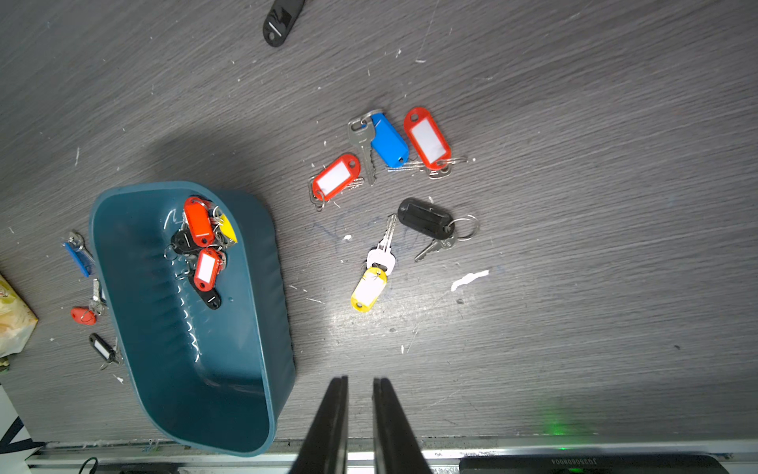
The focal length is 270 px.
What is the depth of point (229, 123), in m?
0.26
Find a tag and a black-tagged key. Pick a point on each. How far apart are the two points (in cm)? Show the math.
Tag: pixel (432, 149), depth ≈ 21.0 cm
Black-tagged key: pixel (419, 214), depth ≈ 22.5 cm
Gap in the image plane ≈ 4.8 cm
Depth gap = 22.5 - 21.0 = 1.5 cm
Distance = √(gap in the image plane² + depth gap²) = √(4.8² + 1.5²) = 5.0 cm
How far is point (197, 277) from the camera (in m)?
0.29
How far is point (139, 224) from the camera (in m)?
0.27
